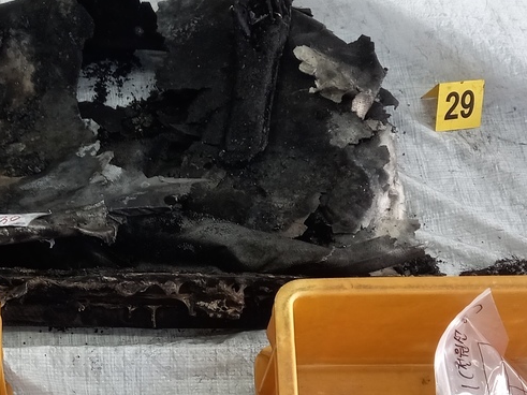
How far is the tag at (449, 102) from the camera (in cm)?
150.8
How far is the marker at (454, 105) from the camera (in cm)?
150.8
